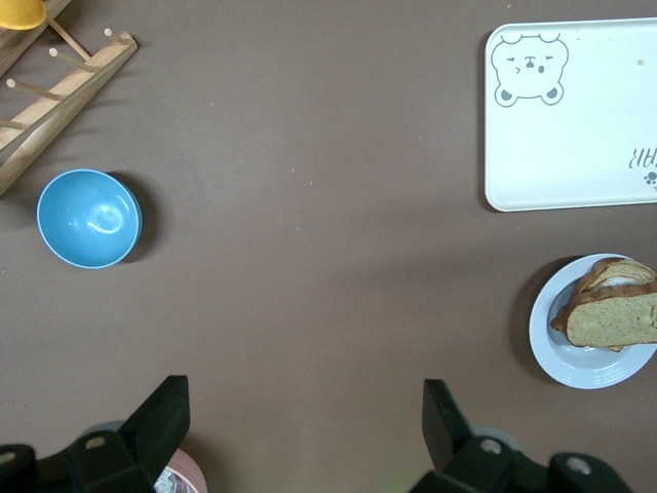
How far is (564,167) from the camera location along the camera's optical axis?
606mm

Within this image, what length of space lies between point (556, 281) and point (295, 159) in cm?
43.6

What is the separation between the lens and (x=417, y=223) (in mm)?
611

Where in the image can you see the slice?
[613, 318]

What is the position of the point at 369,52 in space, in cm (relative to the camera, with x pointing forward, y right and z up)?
(57.0, 5.4, 28.5)

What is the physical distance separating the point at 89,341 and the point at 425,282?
532mm

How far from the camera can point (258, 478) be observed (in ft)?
2.178

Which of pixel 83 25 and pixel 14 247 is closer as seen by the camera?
pixel 83 25

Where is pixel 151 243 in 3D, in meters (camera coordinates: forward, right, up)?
(0.596, -0.271, 0.011)

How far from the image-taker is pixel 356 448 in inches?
26.13

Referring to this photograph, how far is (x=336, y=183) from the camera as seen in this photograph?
596mm

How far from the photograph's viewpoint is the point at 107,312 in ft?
1.997

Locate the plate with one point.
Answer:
(559, 354)

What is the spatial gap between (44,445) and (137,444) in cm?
70.9

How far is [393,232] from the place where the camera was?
61.1 centimetres

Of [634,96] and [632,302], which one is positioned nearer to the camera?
[632,302]

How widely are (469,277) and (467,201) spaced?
12.0cm

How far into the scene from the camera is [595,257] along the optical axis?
0.598 meters
